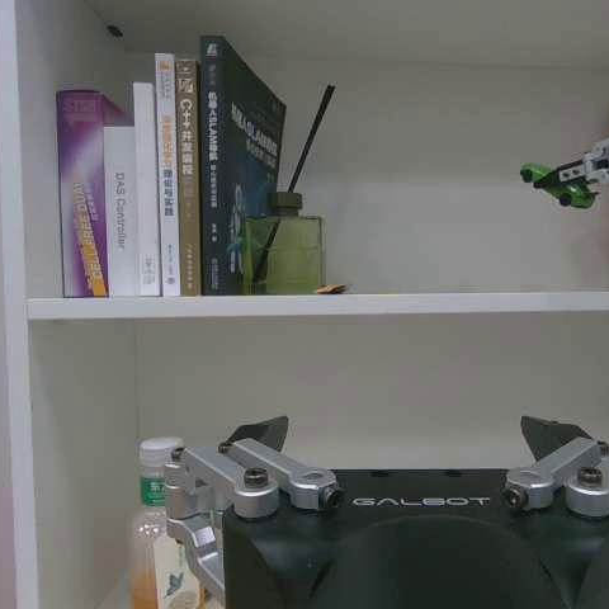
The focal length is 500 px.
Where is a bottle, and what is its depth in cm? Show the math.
Position in the image: (283, 240)
Opposite edges: (246, 242), (321, 242)
Apparent span = 321 - 246 = 75 px
Physical span ~ 8.4 cm
Distance from the camera = focal length * physical span / apparent span = 500 * 8.4 / 75 = 56.0 cm
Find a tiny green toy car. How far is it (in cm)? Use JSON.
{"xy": [574, 196], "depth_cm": 49.4}
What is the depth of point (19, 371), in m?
0.43
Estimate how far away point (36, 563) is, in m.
0.44
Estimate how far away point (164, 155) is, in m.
0.49
